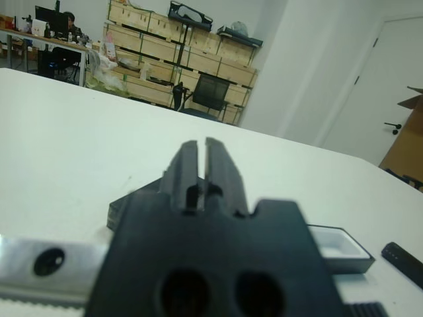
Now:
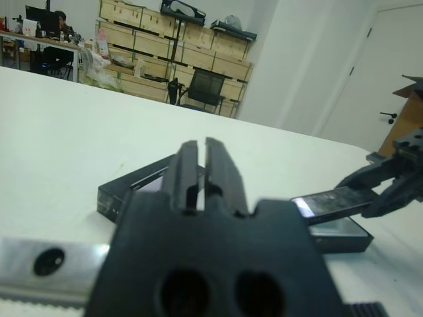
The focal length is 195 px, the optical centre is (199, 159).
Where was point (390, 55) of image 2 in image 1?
[395, 65]
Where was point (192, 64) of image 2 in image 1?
[197, 68]
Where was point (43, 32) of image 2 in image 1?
[51, 32]
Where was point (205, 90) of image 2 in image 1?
[209, 94]
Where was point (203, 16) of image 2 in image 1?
[210, 21]
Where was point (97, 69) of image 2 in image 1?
[104, 71]
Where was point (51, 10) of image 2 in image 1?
[60, 11]
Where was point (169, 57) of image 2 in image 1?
[175, 61]
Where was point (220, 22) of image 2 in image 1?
[226, 28]
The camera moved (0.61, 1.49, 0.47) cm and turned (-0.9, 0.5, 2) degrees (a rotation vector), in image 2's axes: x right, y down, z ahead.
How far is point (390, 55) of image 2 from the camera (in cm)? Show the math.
In image 1: (395, 65)
Lens distortion: too large to triangulate
Depth ≈ 216.3 cm
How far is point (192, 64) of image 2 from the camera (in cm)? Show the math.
In image 1: (197, 68)
Lens distortion: small
Without the rotation = (197, 68) rotated by (0.9, -0.5, -2) degrees = (192, 64)
Shift in x = 192 - 192 = 0 px, too small to triangulate
Depth ≈ 282.6 cm
